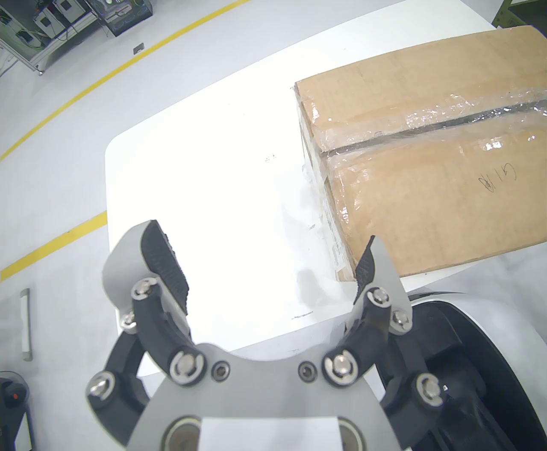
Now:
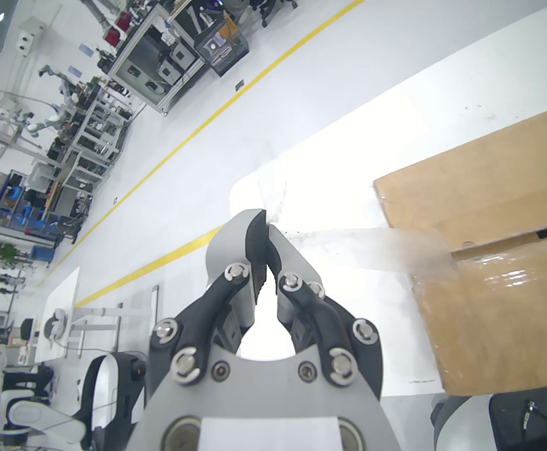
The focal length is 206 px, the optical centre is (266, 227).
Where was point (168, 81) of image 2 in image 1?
[47, 33]
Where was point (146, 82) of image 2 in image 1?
[18, 31]
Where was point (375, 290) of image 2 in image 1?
[258, 237]
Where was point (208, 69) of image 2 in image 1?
[101, 26]
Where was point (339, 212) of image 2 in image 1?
[226, 165]
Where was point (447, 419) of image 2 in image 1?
hidden
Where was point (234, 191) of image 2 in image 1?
[111, 148]
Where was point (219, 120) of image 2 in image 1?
[110, 84]
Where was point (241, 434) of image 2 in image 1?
on the gripper
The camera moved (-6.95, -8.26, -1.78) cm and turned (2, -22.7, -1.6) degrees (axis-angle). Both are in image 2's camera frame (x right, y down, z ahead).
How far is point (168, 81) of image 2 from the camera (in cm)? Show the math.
Match in image 1: (47, 33)
Lens distortion: too large to triangulate
Depth ≈ 273.1 cm
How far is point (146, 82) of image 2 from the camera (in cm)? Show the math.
Match in image 1: (18, 31)
Lens distortion: too large to triangulate
Depth ≈ 276.5 cm
